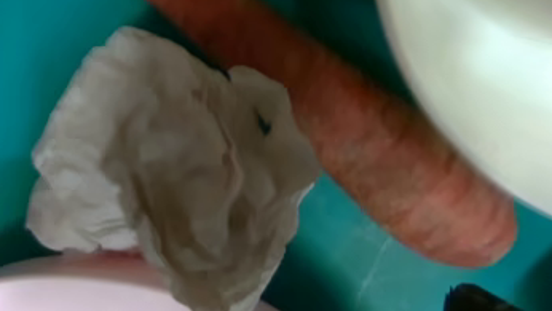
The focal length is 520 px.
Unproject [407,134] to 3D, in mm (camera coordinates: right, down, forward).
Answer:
(28, -5, 118)

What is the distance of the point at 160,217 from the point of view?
95 mm

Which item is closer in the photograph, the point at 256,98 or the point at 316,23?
the point at 256,98

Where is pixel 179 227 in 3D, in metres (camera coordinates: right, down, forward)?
(-0.018, 0.013, 0.095)

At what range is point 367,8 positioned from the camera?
0.430 feet

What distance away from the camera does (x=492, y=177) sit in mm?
93

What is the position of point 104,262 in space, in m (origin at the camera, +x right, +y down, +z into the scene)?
(-0.051, 0.032, 0.150)

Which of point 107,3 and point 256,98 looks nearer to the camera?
point 256,98

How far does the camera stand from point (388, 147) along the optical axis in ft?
0.384

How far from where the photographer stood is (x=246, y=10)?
11.5 cm

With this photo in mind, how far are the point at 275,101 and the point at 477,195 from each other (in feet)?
0.171

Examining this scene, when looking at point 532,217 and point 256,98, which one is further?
point 532,217

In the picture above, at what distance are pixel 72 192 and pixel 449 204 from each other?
0.085 m

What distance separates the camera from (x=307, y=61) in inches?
4.56

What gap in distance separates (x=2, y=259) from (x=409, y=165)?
0.136 m

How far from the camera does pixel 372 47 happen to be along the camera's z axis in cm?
13.4

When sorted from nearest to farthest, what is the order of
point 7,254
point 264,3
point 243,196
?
point 243,196 < point 264,3 < point 7,254

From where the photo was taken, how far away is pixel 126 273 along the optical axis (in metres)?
0.147

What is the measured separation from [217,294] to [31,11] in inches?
3.75

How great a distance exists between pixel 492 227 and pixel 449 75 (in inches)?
1.93

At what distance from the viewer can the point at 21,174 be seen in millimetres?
155

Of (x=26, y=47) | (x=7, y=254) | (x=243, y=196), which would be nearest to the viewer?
(x=243, y=196)
